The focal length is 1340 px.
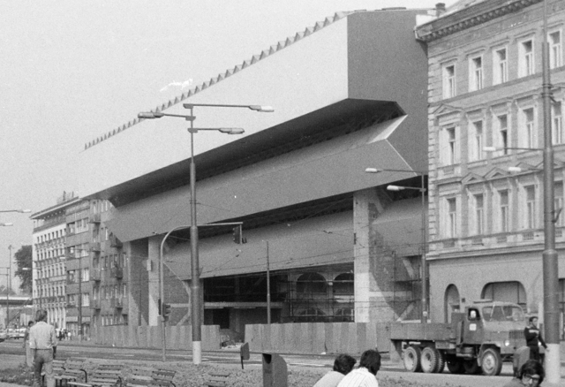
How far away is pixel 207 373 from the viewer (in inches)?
1071

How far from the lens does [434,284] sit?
6693 centimetres

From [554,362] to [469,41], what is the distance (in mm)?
42065

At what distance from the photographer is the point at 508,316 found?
1513 inches

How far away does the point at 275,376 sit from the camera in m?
20.7

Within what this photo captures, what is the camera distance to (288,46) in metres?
78.7

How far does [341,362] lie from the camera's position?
1622cm

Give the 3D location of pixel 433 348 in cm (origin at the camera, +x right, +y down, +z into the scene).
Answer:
(453, 464, 3990)

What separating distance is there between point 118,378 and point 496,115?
135 ft

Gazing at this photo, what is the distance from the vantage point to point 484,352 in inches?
1496

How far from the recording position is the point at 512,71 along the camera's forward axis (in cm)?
6196

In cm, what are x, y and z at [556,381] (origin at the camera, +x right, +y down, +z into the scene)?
(555, 380, 2671)

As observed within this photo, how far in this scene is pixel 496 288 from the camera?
2450 inches

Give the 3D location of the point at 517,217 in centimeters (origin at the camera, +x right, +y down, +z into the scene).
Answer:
(1078, 109, 6097)
